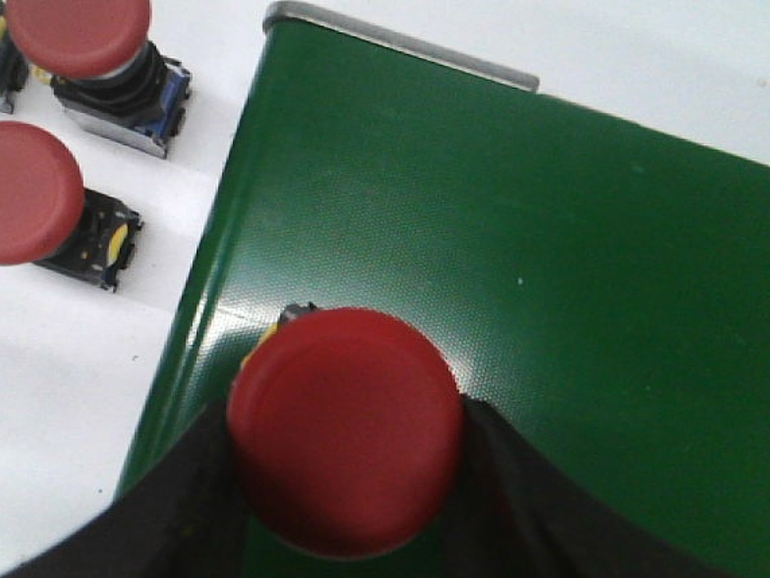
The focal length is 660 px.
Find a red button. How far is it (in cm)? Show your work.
Location: (346, 404)
Edge pixels: (344, 309), (344, 557)
Size in pixels = 557 - 309 = 248 px
Physical size ≈ 4.1 cm
Depth = focal length * physical size / size in pixels = 660 * 4.1 / 248 = 10.9 cm
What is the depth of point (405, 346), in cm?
11.0
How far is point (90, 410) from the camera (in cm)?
23.8
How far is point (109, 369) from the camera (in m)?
0.240
